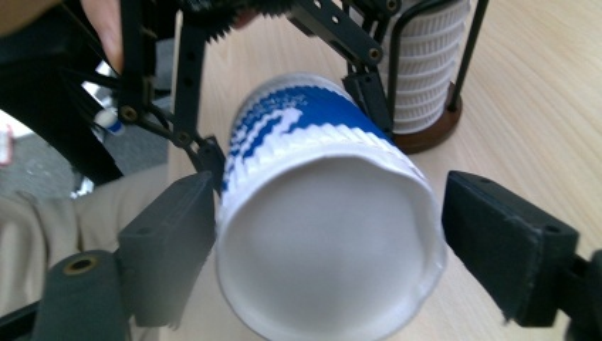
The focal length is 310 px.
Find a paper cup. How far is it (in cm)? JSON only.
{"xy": [331, 245], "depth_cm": 8.7}
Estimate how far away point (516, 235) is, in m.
0.064
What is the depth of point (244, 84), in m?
0.363
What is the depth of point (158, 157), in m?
1.240
